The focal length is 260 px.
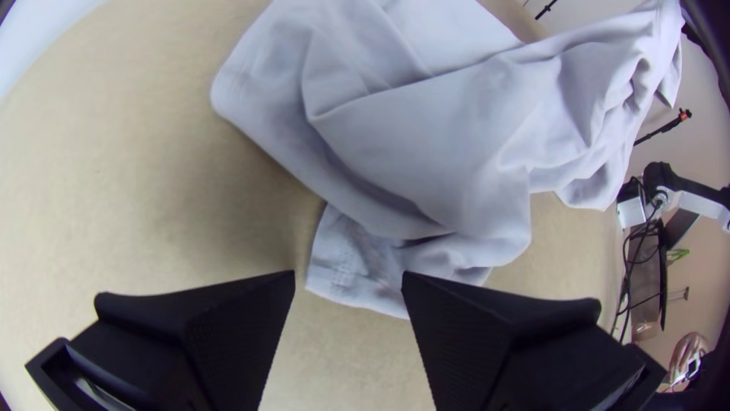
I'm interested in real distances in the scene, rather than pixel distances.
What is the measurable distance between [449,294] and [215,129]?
140 millimetres

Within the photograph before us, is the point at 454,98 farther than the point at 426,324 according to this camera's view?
Yes

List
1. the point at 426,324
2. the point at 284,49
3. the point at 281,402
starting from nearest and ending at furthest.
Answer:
the point at 426,324
the point at 281,402
the point at 284,49

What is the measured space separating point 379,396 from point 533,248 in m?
0.167

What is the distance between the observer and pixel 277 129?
12.2cm

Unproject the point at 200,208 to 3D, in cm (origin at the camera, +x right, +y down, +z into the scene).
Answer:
(-7.6, 0.0, 12.0)

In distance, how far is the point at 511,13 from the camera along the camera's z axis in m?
0.337

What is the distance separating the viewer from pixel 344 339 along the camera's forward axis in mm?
125

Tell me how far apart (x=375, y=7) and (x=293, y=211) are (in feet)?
0.484

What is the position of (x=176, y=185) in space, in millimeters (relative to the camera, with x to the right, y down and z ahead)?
(-91, -12, 118)

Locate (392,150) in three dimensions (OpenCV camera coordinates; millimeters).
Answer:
(21, -27, 121)

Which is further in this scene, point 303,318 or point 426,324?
point 303,318

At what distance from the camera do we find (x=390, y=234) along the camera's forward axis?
12.3 centimetres

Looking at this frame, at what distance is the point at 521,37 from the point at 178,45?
1.591ft

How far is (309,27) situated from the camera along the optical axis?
0.131 meters

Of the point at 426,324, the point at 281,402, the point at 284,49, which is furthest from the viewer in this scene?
the point at 284,49

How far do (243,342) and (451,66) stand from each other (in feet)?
0.615

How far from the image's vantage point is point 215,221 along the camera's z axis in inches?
4.76

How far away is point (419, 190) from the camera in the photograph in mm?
123

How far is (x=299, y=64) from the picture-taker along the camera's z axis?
0.414ft

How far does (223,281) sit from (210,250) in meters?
0.017

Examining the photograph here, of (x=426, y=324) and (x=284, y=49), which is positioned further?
(x=284, y=49)

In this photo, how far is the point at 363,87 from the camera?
0.130 m
